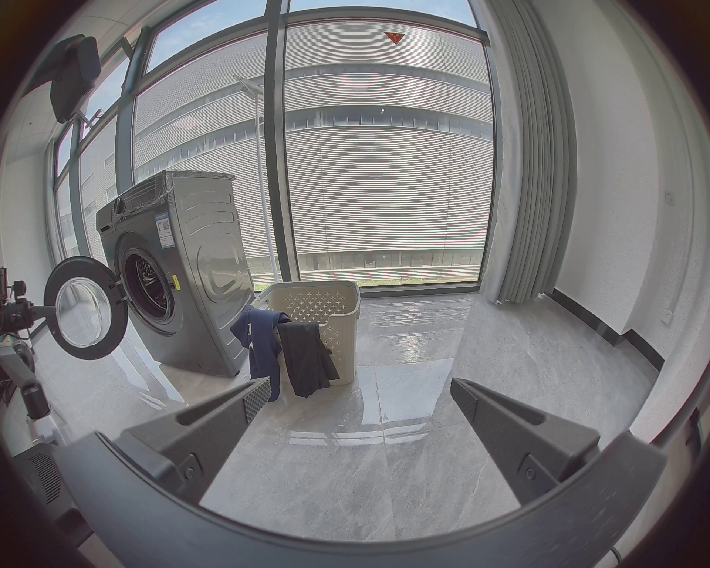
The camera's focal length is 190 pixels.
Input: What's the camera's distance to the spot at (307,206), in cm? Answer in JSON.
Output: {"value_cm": 115.5}
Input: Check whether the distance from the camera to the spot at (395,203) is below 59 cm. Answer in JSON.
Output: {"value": false}
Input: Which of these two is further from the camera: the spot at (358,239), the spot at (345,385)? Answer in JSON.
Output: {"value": "spot at (358,239)"}
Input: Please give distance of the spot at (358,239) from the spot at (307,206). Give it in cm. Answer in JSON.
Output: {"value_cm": 39.3}
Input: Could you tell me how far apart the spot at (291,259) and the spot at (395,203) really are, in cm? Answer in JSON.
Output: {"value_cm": 76.3}
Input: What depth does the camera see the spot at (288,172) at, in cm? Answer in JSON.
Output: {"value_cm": 105.5}
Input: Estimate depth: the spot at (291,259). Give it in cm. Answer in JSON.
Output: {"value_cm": 120.2}
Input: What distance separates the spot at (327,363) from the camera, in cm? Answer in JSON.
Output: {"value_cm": 58.2}
